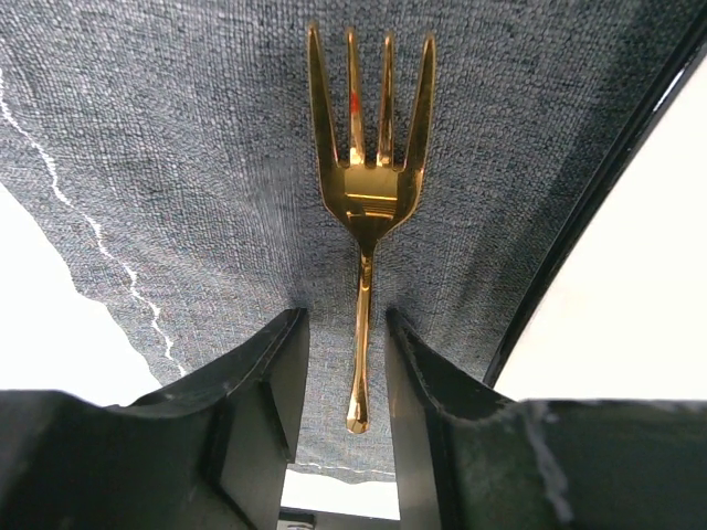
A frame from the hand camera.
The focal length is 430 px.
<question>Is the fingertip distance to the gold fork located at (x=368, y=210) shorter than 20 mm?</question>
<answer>no</answer>
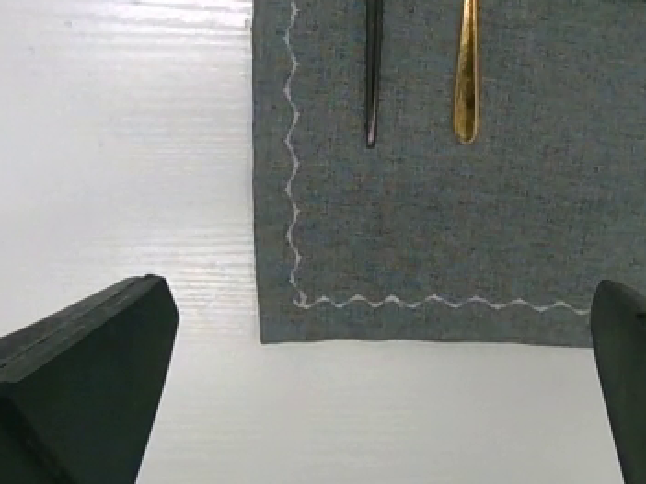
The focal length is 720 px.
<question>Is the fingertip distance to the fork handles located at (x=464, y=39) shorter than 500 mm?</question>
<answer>yes</answer>
